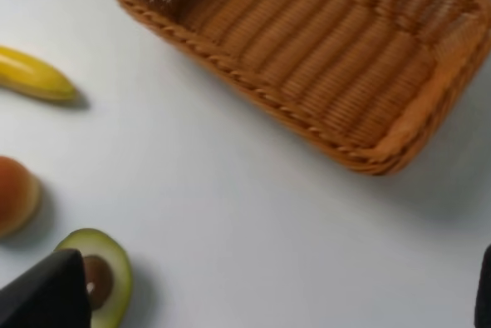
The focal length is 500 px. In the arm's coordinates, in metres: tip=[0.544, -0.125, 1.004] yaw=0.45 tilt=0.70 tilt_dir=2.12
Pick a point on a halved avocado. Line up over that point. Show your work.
Halved avocado: at (93, 243)
Spot straight below the gripper: (301, 284)
Gap right in the image ≈ -0.157 m
Gap up in the image ≈ 0.030 m
Image right, in the arm's axes = (cos(yaw), sin(yaw)) = (cos(0.45), sin(0.45)) = (0.900, 0.435)
Image up, in the arm's axes = (-sin(yaw), cos(yaw)) = (-0.435, 0.900)
Move = gap right × image right + gap up × image up = -0.157 × (0.900, 0.435) + 0.030 × (-0.435, 0.900) = (-0.154, -0.041) m
Goal = tip + move = (0.544, -0.125) + (-0.154, -0.041) = (0.390, -0.166) m
Distance to move = √((-0.154)² + (-0.041)²) = 0.159 m
Lined up before moving (within 0.02 m)? 0.159 ≥ 0.02, so no
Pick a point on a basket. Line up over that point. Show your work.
Basket: at (346, 35)
Spot straight below the gripper: (301, 284)
Gap right in the image ≈ 0.047 m
Gap up in the image ≈ 0.224 m
Image right, in the arm's axes = (cos(yaw), sin(yaw)) = (cos(0.45), sin(0.45)) = (0.900, 0.435)
Image up, in the arm's axes = (-sin(yaw), cos(yaw)) = (-0.435, 0.900)
Move = gap right × image right + gap up × image up = 0.047 × (0.900, 0.435) + 0.224 × (-0.435, 0.900) = (-0.055, 0.222) m
Goal = tip + move = (0.544, -0.125) + (-0.055, 0.222) = (0.489, 0.097) m
Distance to move = √((-0.055)² + 0.222²) = 0.229 m
Lined up before moving (within 0.02 m)? 0.229 ≥ 0.02, so no
